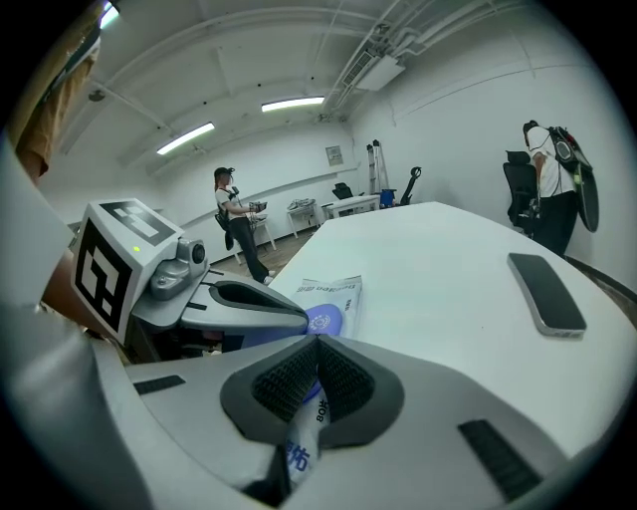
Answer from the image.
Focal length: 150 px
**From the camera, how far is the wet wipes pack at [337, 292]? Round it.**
approximately 19 cm

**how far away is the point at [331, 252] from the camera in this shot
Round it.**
approximately 39 cm

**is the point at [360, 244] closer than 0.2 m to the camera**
no

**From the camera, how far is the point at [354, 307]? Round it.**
approximately 16 cm

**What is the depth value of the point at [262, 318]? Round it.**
approximately 11 cm

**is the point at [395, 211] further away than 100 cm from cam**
no

